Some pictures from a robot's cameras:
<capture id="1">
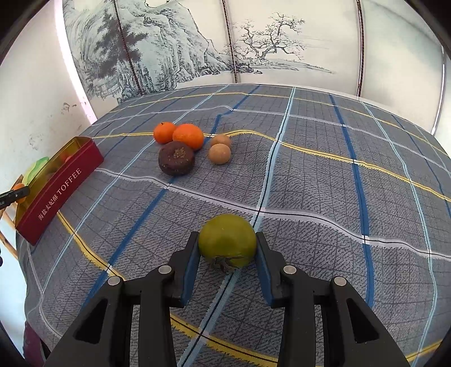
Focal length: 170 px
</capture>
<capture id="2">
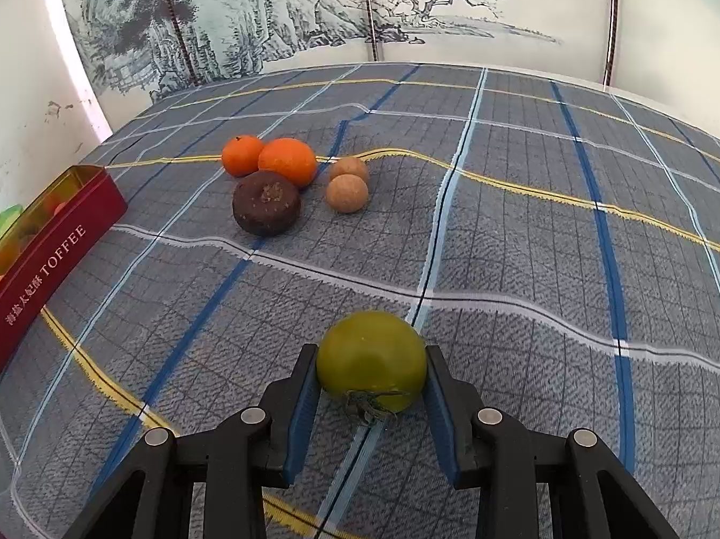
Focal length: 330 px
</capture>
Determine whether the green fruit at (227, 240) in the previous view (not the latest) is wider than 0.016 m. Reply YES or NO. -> YES
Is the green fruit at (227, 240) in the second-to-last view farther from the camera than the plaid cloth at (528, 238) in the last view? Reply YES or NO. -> NO
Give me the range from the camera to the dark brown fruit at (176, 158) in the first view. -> 0.185 m
